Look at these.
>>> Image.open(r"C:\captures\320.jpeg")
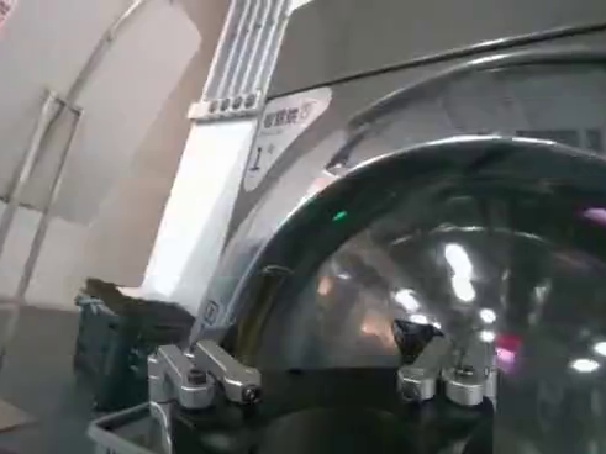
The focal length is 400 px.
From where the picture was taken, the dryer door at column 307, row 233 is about 0.38 m away.
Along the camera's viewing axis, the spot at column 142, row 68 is 1.45 m out.
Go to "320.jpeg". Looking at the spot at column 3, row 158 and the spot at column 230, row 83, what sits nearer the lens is the spot at column 3, row 158.
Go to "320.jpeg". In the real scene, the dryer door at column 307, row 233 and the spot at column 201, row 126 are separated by 1.77 m, point to point.
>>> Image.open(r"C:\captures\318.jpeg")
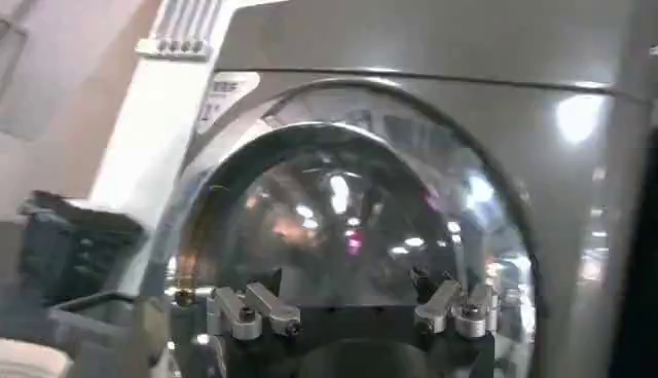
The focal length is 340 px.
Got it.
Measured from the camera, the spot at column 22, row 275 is 1.62 m away.
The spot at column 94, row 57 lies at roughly 1.43 m from the camera.
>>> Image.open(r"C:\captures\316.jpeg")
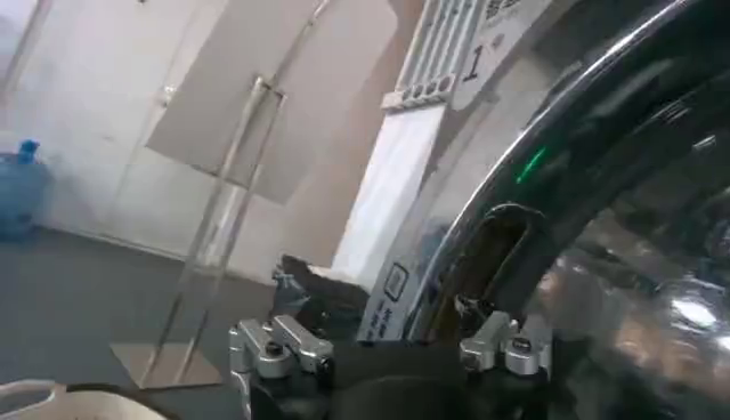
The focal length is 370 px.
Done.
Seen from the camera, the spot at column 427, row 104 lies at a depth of 1.70 m.
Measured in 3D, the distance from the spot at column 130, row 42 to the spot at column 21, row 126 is 0.82 m.
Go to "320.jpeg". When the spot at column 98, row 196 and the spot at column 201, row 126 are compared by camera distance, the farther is the spot at column 201, row 126.
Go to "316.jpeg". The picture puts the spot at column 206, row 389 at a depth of 1.31 m.
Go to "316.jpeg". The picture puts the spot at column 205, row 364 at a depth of 1.46 m.
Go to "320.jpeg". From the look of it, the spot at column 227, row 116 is 1.88 m from the camera.
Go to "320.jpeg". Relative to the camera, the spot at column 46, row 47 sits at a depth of 1.17 m.
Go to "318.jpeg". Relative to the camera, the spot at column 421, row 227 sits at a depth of 0.41 m.
